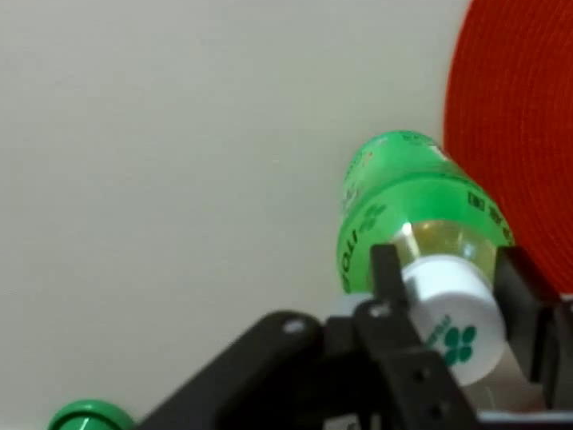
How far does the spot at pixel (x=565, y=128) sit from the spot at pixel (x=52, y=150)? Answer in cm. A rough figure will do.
Approx. 32 cm
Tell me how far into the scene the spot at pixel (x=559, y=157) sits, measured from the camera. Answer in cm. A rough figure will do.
Approx. 34 cm
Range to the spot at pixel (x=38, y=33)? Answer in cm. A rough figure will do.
Approx. 38 cm
